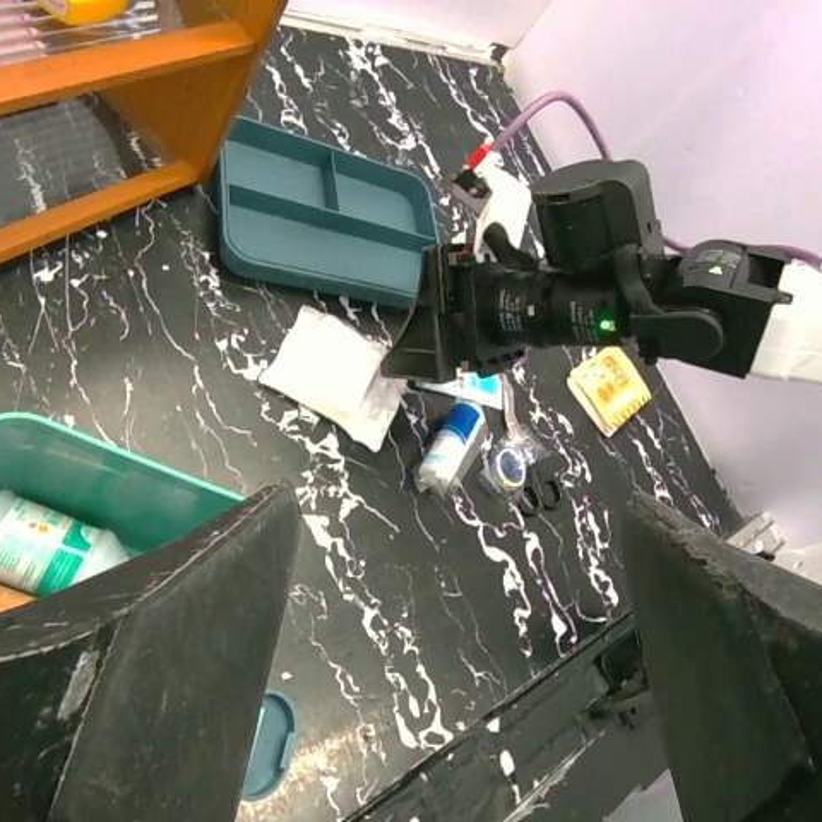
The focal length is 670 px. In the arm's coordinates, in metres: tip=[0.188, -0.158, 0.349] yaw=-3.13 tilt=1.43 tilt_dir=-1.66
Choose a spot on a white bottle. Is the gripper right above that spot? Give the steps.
White bottle: at (24, 547)
Where the gripper would land: (120, 679)
Gap right in the image ≈ -0.070 m
Gap up in the image ≈ 0.053 m
Image right, in the arm's axes = (cos(yaw), sin(yaw)) = (cos(-3.13), sin(-3.13)) = (-1.000, -0.012)
Image up, in the arm's axes = (-sin(yaw), cos(yaw)) = (0.012, -1.000)
Move = gap right × image right + gap up × image up = -0.070 × (-1.000, -0.012) + 0.053 × (0.012, -1.000) = (0.071, -0.052) m
Goal = tip + move = (0.188, -0.158) + (0.071, -0.052) = (0.259, -0.210) m
Distance to move = √(0.071² + (-0.052)²) = 0.088 m
Lined up (within 0.02 m)? 0.088 ≥ 0.02, so no
